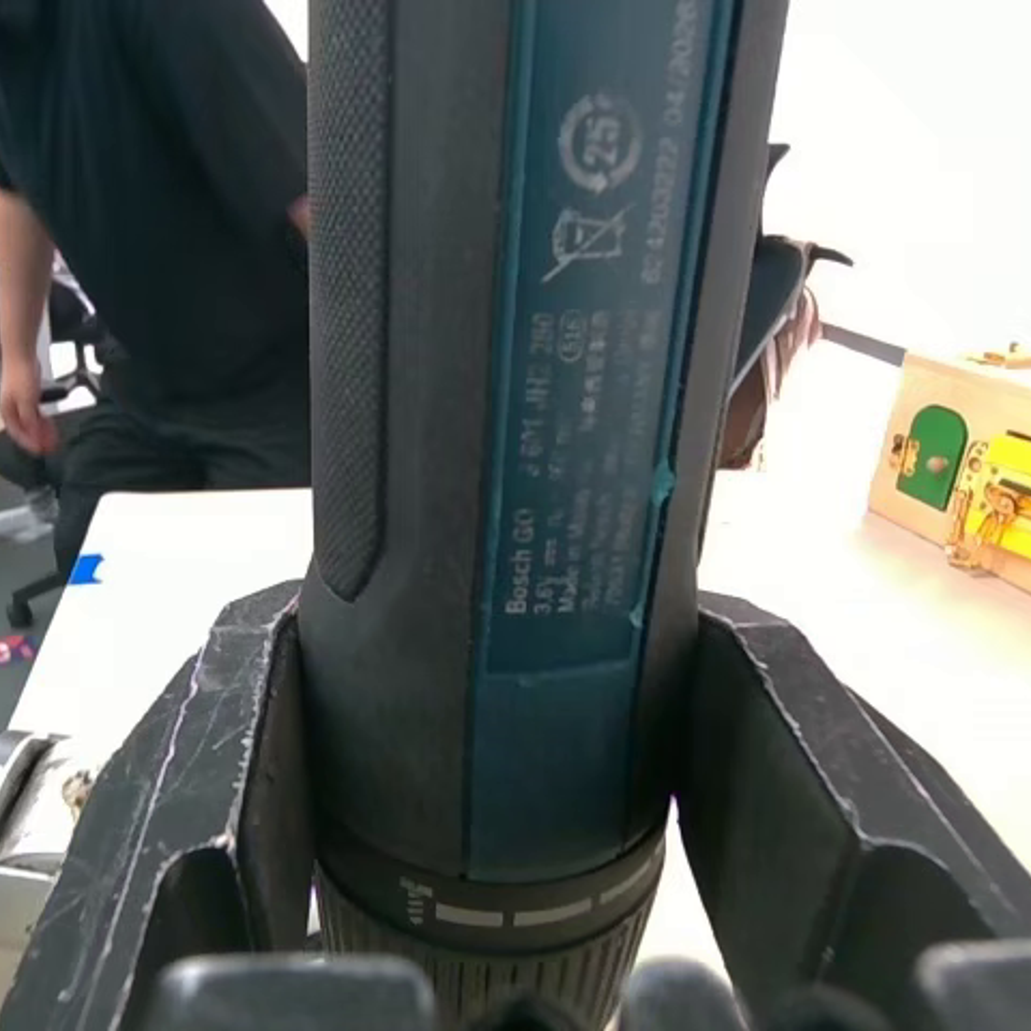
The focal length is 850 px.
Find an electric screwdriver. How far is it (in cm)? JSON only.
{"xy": [535, 183], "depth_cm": 5.6}
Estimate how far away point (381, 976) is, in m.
0.047
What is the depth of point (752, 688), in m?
0.068
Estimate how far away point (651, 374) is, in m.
0.060
